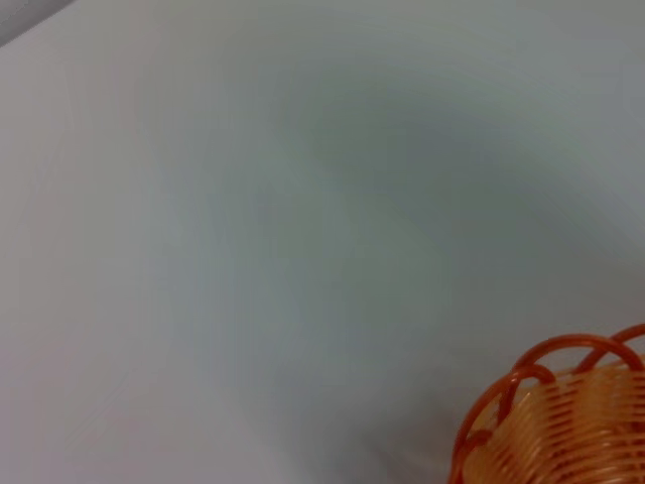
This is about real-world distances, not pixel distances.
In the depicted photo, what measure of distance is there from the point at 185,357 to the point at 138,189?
0.254ft

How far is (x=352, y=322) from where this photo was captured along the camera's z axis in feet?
0.758

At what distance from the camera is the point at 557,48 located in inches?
11.26

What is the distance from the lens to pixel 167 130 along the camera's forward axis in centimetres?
27.2

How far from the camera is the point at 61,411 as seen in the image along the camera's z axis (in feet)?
0.722

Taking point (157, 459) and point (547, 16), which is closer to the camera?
point (157, 459)

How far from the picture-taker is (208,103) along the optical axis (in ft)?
0.913

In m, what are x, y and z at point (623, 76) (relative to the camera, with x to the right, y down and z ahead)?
(0.138, -0.076, 0.279)

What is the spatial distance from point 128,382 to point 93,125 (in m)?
0.119

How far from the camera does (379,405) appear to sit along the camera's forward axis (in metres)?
0.218

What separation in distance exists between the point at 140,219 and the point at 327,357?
0.315 ft

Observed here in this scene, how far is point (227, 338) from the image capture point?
0.755ft

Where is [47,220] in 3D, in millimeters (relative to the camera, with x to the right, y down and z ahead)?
(-110, -10, 254)

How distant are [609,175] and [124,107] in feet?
0.692

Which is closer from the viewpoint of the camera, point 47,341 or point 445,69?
point 47,341

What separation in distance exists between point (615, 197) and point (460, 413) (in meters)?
0.112

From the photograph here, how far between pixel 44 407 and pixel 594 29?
286 mm

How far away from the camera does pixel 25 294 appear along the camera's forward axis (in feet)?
0.787

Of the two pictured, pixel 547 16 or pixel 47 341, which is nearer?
pixel 47 341

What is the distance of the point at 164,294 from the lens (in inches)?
9.37

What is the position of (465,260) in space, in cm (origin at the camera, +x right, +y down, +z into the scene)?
(5.8, 0.6, 23.9)
